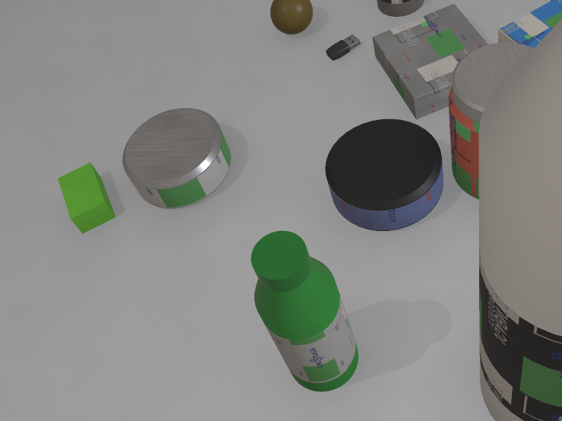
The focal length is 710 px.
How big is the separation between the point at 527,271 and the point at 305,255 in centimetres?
12.8

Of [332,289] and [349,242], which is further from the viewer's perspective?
[349,242]

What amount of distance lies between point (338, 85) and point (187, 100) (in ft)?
0.459

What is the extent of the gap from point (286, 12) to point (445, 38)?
0.146m

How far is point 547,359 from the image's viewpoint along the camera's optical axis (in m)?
0.311

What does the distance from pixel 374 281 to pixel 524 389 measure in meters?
0.162

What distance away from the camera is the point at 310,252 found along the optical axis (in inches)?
20.71

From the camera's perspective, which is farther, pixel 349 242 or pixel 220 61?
pixel 220 61

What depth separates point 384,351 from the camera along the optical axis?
468 mm

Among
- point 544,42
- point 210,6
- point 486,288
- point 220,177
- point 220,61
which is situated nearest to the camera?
point 544,42

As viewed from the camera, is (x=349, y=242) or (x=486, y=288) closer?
(x=486, y=288)

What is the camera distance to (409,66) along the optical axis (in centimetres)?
57.9

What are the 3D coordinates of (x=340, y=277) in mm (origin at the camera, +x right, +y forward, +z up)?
(42, 508, -48)

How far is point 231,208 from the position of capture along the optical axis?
56.7cm

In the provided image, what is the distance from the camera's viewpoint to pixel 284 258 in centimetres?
36.8

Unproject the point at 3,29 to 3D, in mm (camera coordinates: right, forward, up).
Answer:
(-307, 786, 200)

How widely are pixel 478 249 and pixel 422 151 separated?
0.263ft

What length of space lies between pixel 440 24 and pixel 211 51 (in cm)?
21.9

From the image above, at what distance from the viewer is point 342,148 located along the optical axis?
0.531 m

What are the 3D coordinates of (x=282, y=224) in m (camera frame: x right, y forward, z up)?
(0.001, 0.546, -0.011)

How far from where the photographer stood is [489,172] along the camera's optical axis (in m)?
0.249

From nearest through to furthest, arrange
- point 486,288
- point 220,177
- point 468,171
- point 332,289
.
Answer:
point 486,288 < point 332,289 < point 468,171 < point 220,177

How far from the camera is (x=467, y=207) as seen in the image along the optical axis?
518mm
